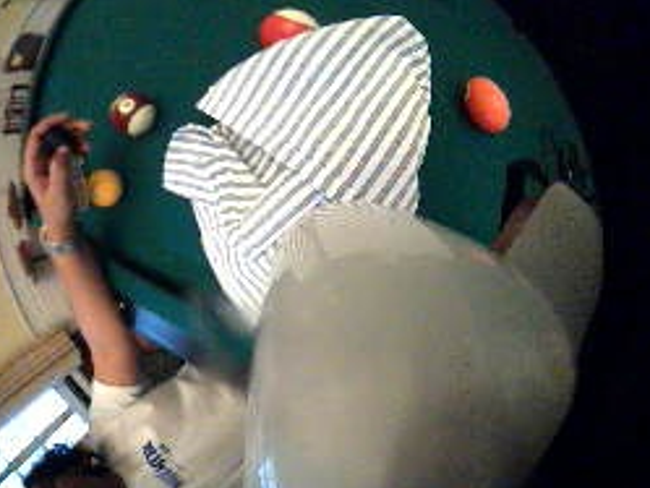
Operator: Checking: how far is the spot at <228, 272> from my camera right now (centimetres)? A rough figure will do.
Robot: 20 cm
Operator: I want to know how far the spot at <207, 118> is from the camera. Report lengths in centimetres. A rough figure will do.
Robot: 18 cm
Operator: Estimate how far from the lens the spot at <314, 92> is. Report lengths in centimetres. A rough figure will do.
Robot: 13 cm
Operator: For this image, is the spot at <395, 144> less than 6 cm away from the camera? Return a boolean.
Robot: False
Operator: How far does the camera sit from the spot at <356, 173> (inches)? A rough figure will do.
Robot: 6 in
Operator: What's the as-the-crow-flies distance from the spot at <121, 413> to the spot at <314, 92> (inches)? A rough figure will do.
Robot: 26 in
